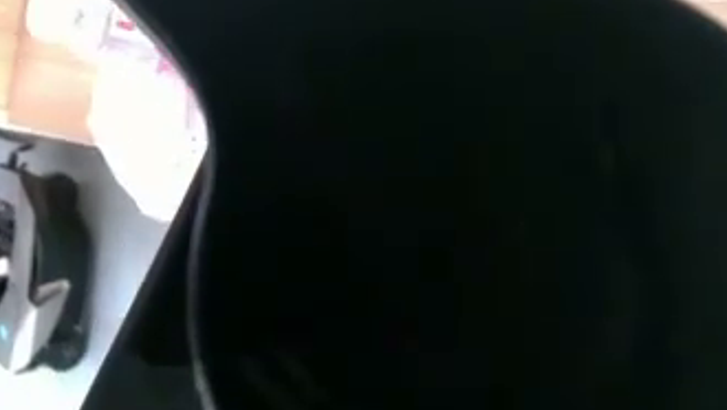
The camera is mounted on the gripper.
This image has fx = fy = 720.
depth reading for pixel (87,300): 2.1 m
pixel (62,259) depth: 2.0 m
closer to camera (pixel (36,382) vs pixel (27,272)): pixel (27,272)
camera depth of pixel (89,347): 2.1 m
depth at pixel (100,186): 2.1 m
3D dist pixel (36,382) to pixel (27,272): 0.5 m
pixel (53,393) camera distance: 2.2 m
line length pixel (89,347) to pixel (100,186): 0.5 m
